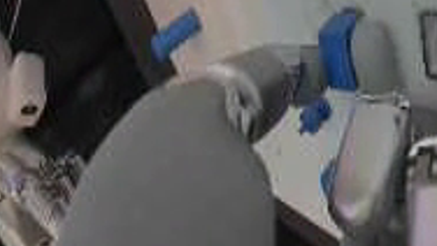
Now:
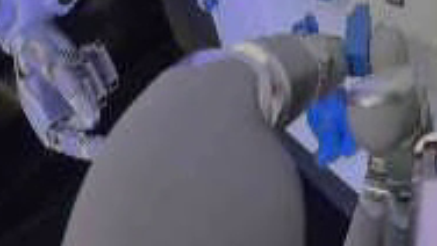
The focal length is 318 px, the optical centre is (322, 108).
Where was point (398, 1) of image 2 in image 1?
out of view
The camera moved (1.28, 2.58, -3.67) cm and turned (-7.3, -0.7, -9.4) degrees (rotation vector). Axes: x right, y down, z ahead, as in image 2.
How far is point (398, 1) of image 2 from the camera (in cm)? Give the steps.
Same point in image 1: out of view, so can't triangulate
Estimated depth ≈ 14.9 cm
